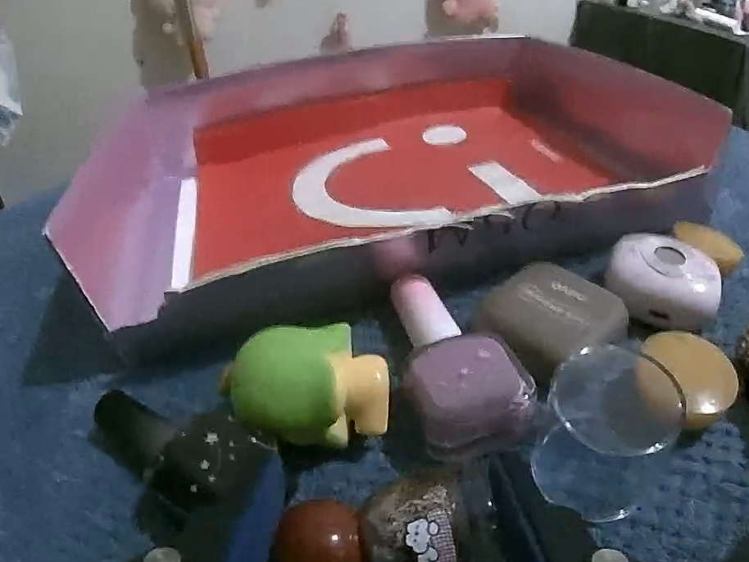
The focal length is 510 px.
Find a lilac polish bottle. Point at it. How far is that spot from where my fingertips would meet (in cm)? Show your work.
Where the fingertips would meet: pixel (381, 465), depth ~ 13.1 cm
Lilac polish bottle: pixel (470, 392), depth ~ 14.3 cm
Forward = object depth - fingertip depth = 14.3 - 13.1 = 1.2 cm
Right of the fingertips ~ 2.5 cm
Down from the fingertips ~ -1.8 cm
Distance = sqrt(forward**2 + right**2 + down**2) = sqrt(1.2**2 + 2.5**2 + (-1.8)**2) = 3.3 cm
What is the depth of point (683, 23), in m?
0.956
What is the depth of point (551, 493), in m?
0.134
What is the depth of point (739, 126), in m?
0.884
